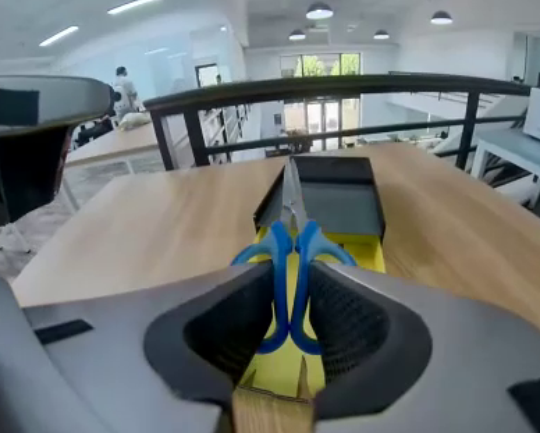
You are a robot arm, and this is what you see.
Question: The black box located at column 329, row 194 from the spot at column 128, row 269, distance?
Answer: 40.1 cm

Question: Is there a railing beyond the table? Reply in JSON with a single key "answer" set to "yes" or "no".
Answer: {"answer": "yes"}

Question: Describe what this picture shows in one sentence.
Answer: A gripper holds a pair of scissors over a wooden table with a black and yellow box on it, in a bright indoor space with a railing.

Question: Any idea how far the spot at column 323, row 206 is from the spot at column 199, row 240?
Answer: 24.4 cm

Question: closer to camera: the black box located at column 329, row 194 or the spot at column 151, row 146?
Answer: the black box located at column 329, row 194

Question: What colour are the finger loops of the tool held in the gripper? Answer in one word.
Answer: Blue

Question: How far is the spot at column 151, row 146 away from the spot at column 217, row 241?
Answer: 88.0 cm

